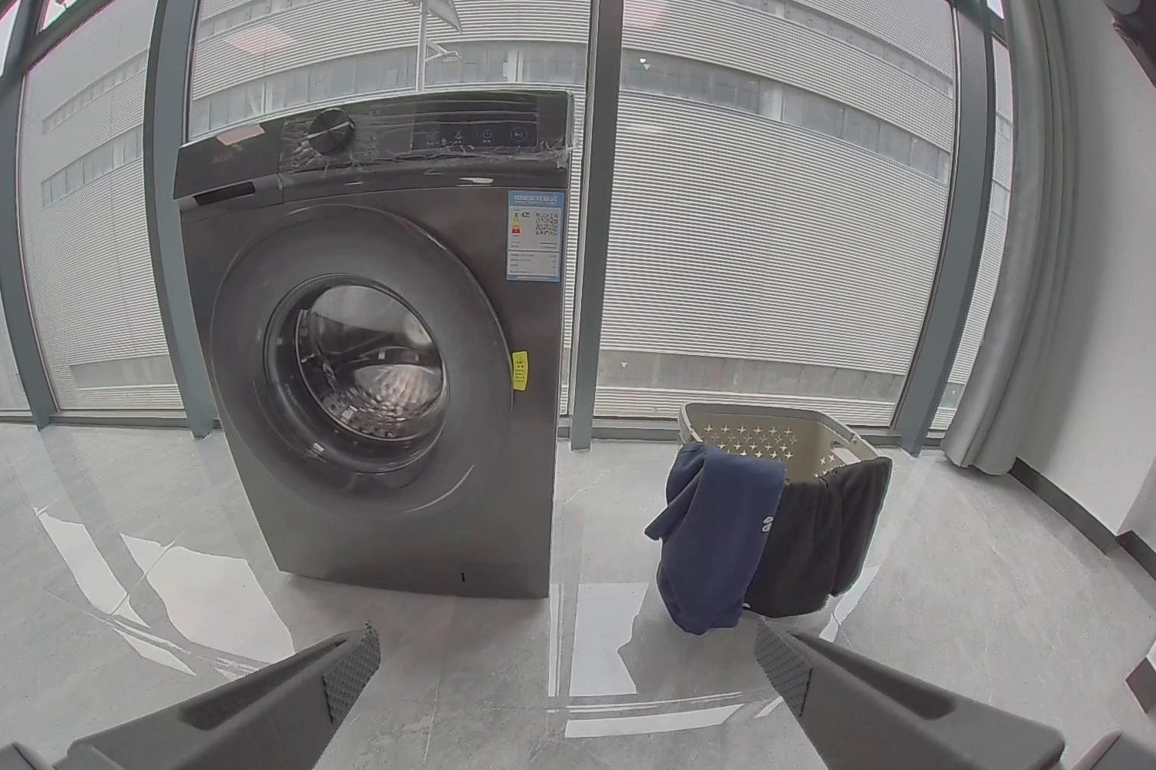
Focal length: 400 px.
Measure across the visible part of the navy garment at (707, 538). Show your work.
True size ≈ 19.1 cm
Endpoints: (653, 520), (761, 556)
Size in the image = √((761 - 653)² + (556 - 520)²) = 114 px
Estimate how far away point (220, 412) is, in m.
0.56
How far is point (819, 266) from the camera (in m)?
1.22
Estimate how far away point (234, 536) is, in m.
0.84
